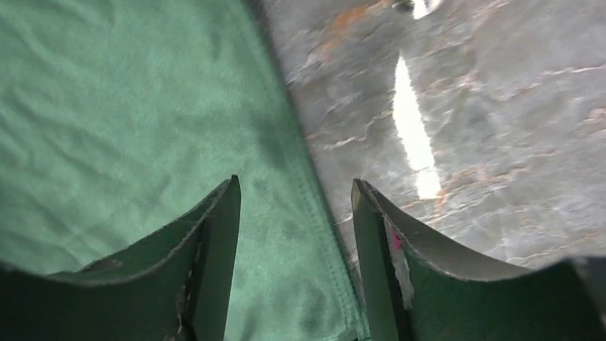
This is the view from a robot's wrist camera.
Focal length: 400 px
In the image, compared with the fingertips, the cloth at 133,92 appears higher.
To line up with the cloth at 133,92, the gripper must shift left.
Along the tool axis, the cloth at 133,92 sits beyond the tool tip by 43 mm.
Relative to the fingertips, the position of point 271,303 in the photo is lower.
